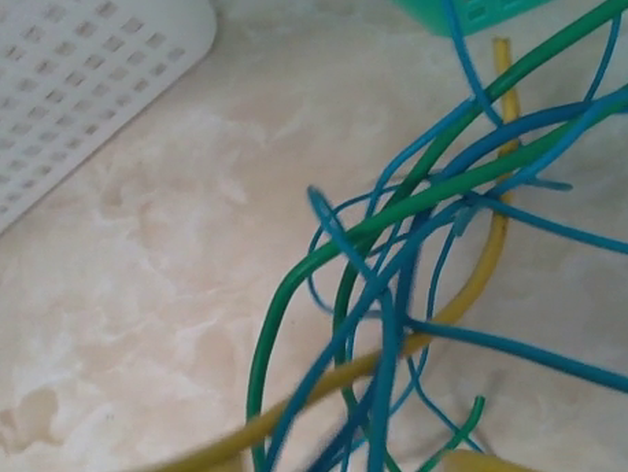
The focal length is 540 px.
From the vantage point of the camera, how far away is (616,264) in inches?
6.12

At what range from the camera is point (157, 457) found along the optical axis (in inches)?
8.36

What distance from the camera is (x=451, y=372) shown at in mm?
169

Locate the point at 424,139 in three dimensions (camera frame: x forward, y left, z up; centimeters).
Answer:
(18.9, -3.9, 3.4)

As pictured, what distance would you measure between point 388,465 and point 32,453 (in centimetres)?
17.1

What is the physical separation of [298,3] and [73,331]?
0.581 feet

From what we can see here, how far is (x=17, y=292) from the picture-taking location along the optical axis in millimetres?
274

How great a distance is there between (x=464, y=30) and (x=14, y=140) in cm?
17.8

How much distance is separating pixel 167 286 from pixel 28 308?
87 mm

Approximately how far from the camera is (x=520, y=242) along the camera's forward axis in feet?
0.557

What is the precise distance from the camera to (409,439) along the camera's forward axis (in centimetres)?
17.0

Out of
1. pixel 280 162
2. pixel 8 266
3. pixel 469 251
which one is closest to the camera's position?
pixel 469 251

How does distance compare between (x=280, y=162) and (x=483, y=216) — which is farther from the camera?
(x=280, y=162)

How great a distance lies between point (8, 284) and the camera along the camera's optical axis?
278mm

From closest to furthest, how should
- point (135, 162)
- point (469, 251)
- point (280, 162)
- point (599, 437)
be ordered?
point (599, 437) → point (469, 251) → point (280, 162) → point (135, 162)

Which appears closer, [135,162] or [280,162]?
[280,162]

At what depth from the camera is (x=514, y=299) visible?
16.6cm

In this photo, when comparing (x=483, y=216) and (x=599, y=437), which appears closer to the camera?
(x=599, y=437)

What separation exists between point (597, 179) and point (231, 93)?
0.152 m

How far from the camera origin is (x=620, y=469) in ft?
0.464

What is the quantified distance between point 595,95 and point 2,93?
0.202 m

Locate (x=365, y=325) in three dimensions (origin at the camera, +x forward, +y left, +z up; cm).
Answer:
(18.6, -1.8, -3.1)

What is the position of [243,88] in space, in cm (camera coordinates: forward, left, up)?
(23.9, 3.0, 6.3)
